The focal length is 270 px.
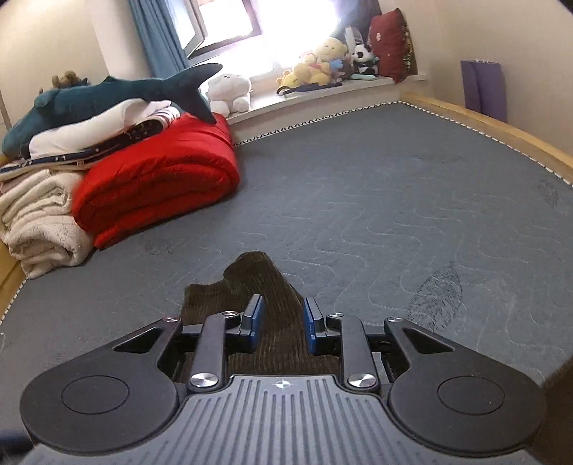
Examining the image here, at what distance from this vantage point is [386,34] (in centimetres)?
94.4

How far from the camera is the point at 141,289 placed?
0.55m

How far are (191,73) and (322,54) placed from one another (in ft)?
2.56

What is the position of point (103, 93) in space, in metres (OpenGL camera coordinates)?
(-0.683, 0.556, -0.713)

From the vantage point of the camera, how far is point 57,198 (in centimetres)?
69.8

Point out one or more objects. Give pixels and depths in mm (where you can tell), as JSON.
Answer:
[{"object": "window sill", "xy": [376, 86]}, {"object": "blue plush shark", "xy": [90, 100], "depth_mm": 706}]

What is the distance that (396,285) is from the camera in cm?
36.5

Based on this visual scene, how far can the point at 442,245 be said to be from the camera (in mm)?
389

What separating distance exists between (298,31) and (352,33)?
0.50m

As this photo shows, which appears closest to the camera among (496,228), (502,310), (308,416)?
(308,416)

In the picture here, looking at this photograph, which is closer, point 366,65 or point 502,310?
point 502,310

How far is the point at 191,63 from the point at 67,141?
132.2cm

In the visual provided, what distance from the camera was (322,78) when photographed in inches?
46.31

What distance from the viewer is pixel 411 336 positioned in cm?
7.9

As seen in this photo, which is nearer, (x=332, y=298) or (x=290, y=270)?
(x=332, y=298)

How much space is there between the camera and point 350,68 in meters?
1.18

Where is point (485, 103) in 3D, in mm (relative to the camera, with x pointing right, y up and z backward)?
(845, 586, -773)

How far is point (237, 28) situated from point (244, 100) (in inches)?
41.58
